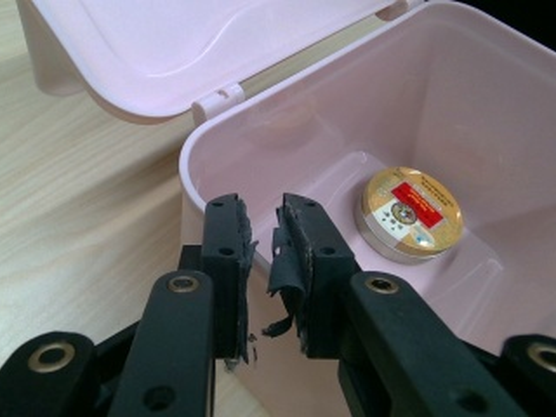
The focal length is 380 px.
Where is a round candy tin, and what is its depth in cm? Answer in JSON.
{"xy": [409, 214], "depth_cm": 25.6}
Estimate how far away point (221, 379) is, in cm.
20.6
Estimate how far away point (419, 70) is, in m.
0.247
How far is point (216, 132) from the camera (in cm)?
12.7
